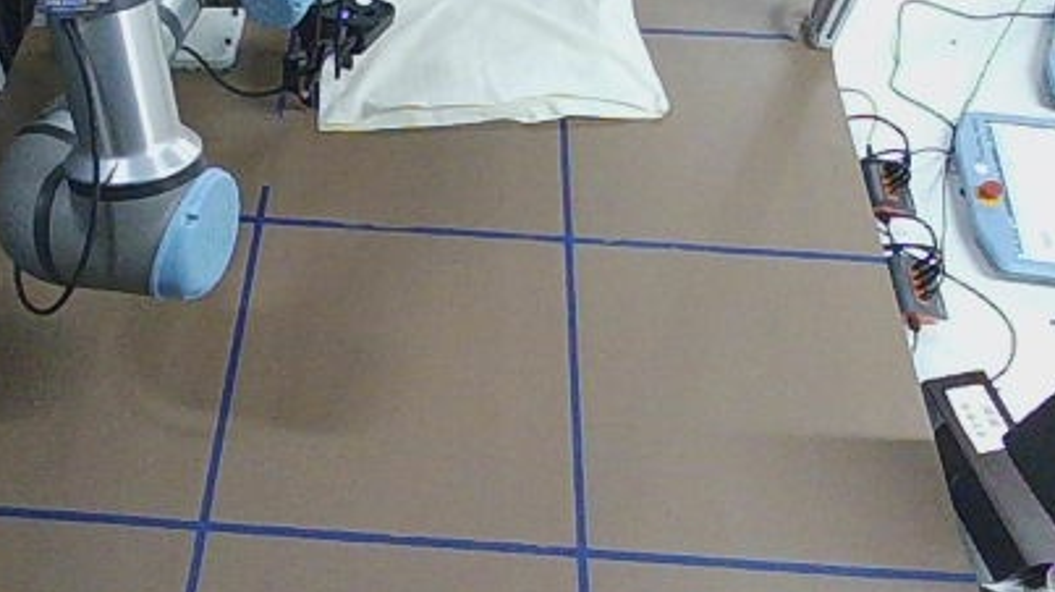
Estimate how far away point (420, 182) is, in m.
1.285
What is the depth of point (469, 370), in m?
1.128
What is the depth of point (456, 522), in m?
1.022
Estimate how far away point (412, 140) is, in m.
1.331
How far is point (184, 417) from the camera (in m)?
1.089
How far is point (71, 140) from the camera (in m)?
0.900
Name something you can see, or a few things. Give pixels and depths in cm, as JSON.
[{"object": "black power adapter box", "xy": [1006, 525], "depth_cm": 106.7}]
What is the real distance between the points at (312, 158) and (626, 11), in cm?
54.3
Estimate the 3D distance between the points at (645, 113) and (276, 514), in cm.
75.1
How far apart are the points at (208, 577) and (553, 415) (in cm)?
41.3
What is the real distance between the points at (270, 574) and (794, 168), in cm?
86.0
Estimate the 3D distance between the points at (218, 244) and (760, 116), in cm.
86.6
